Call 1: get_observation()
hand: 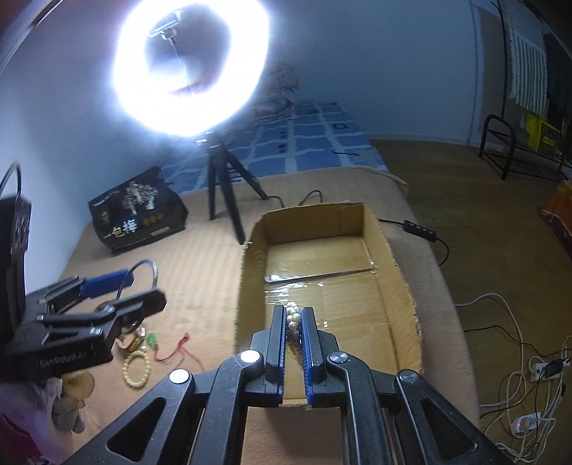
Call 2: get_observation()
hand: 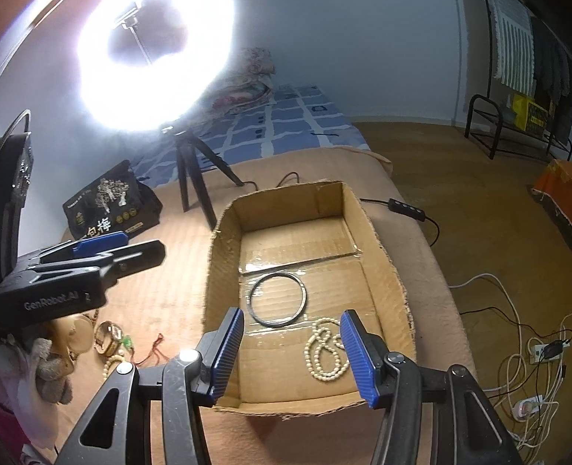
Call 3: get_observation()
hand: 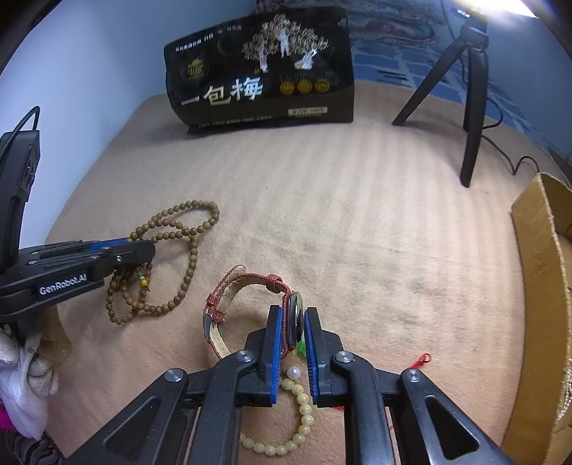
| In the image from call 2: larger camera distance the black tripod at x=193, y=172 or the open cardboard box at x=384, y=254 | The black tripod |
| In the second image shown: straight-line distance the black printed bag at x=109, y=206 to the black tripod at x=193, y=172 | 22.9 cm |
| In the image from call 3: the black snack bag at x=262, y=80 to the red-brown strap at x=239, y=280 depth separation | 9.4 cm |
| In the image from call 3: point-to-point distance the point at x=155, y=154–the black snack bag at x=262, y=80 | 19.4 cm |
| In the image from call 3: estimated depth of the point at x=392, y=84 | 31.5 cm |
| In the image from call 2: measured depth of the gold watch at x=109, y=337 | 25.5 cm |
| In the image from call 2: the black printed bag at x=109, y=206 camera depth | 37.7 cm |
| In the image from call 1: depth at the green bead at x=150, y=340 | 27.8 cm |
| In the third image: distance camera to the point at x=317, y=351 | 7.9 cm |
